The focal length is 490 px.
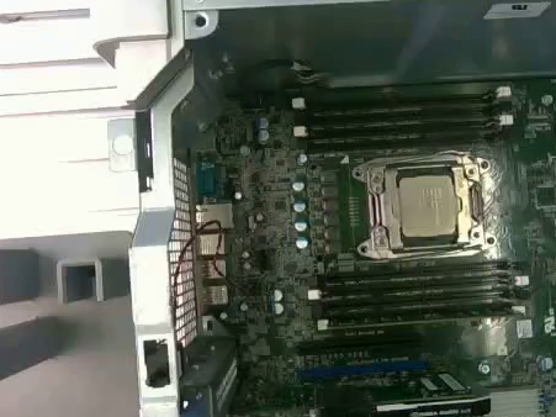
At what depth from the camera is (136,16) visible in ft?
0.706

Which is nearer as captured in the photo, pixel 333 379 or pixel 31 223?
pixel 333 379

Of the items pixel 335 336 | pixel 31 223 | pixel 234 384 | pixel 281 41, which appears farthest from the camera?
pixel 31 223

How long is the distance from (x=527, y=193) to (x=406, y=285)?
114mm

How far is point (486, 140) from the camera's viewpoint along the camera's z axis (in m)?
0.353

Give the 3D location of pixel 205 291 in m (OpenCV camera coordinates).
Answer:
(-0.049, 0.057, 0.336)

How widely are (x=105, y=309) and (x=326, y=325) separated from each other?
165 mm

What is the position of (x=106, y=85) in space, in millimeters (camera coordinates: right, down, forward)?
(-131, -94, 387)

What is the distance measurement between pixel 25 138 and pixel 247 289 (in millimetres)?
206

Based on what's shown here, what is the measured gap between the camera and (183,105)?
0.769 feet

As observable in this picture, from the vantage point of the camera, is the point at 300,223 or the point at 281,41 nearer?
the point at 281,41

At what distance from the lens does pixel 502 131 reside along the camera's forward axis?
1.141 feet

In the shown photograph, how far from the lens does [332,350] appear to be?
34.7 centimetres

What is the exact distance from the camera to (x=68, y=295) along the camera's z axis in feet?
1.113

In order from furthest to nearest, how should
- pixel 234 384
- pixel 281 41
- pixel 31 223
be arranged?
1. pixel 31 223
2. pixel 234 384
3. pixel 281 41

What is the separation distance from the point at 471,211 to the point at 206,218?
0.189 metres

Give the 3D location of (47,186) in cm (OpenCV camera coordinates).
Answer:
(-17.4, -1.6, 38.3)

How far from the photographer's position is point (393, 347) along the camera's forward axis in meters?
0.347

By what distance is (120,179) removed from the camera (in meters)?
0.381

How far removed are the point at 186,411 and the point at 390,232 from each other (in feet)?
0.619

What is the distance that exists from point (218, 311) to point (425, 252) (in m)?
0.154

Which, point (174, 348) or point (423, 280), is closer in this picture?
point (174, 348)

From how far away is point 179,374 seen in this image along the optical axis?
20.7 cm
